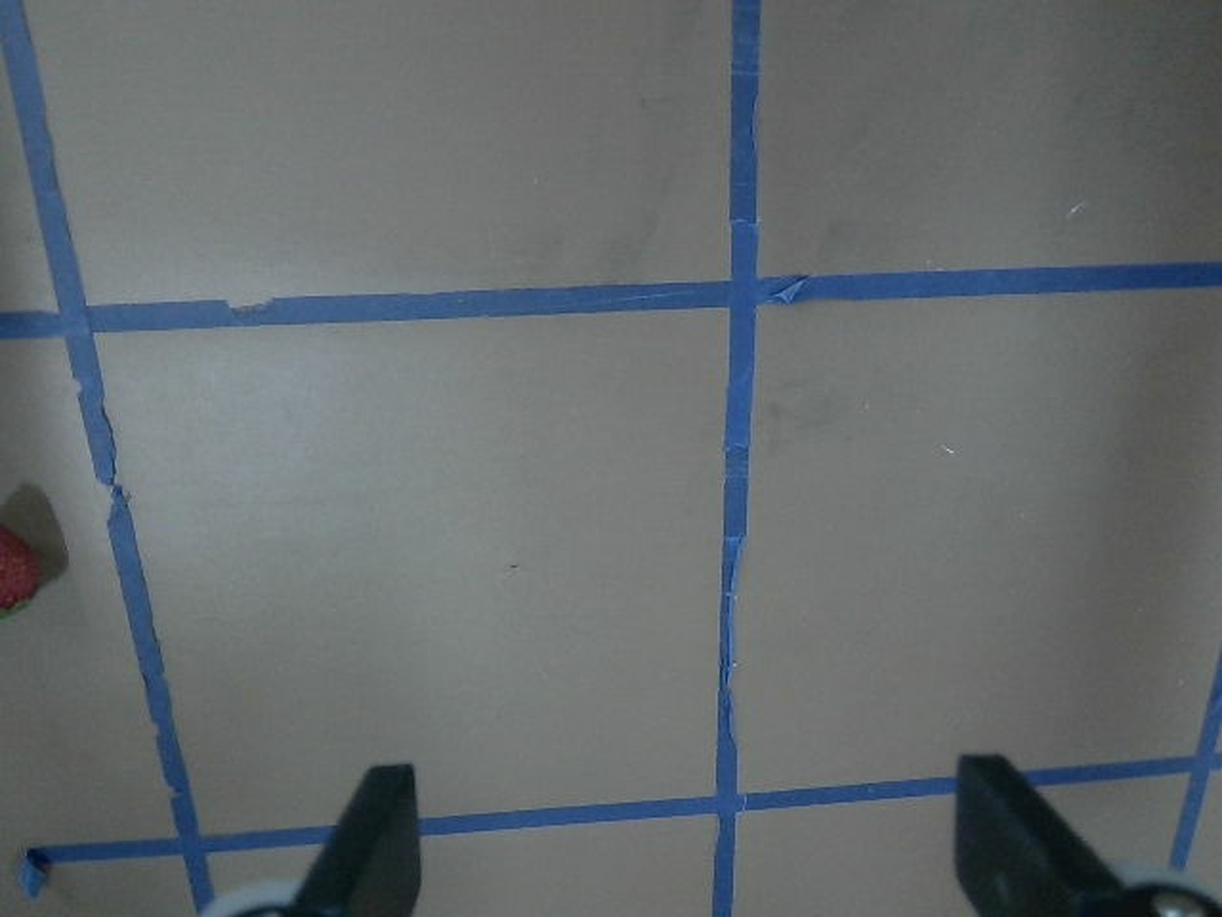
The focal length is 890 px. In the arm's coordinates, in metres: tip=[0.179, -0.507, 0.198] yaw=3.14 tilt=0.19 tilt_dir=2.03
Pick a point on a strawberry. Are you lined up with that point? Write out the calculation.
Strawberry: pixel (20, 562)
Going straight down, the gripper lands at: (604, 471)
Error right in the image ≈ -0.218 m
Error up in the image ≈ -0.019 m
Image right, in the arm's axes = (cos(yaw), sin(yaw)) = (cos(3.14), sin(3.14)) = (-1.000, 0.002)
Image up, in the arm's axes = (-sin(yaw), cos(yaw)) = (-0.002, -1.000)
Move = error right × image right + error up × image up = -0.218 × (-1.000, 0.002) + (-0.019) × (-0.002, -1.000) = (0.218, 0.019) m
Target = tip + move = (0.179, -0.507) + (0.218, 0.019) = (0.397, -0.488) m
Distance to move = √(0.218² + 0.019²) = 0.219 m
Lined up (within 0.02 m)? 0.219 ≥ 0.02, so no
